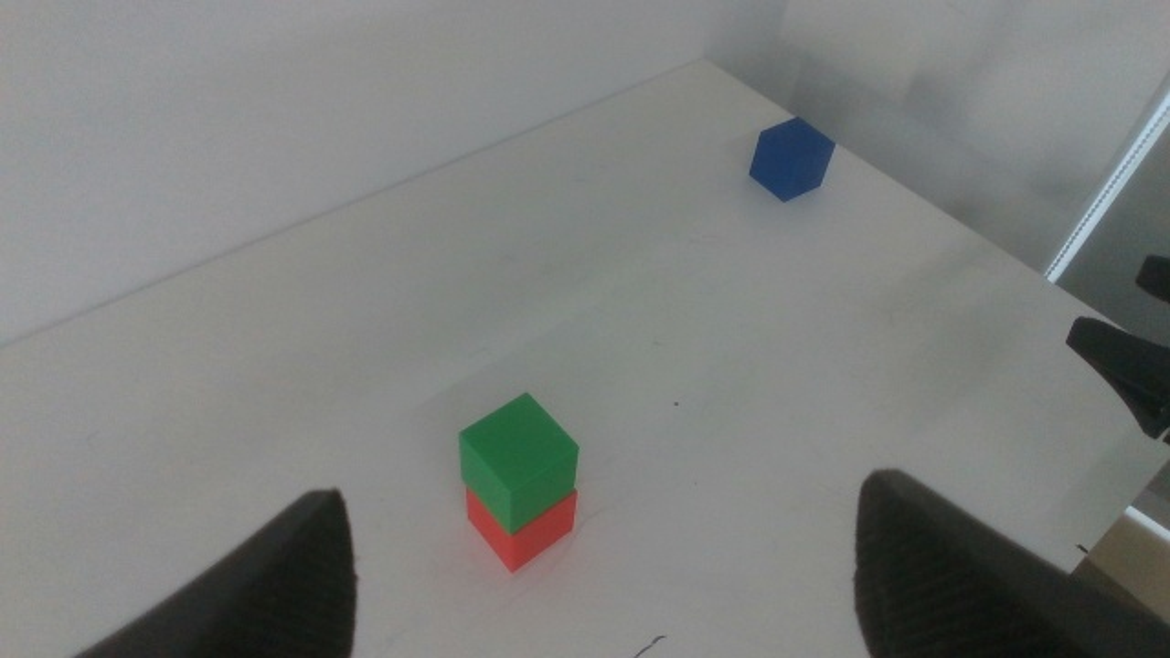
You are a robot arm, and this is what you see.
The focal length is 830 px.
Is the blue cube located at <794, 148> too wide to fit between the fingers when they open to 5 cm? Yes
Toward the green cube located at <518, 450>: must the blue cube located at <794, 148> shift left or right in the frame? Left
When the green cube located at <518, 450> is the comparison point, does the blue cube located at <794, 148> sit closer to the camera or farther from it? Farther
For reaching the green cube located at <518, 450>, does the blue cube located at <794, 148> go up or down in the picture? Down
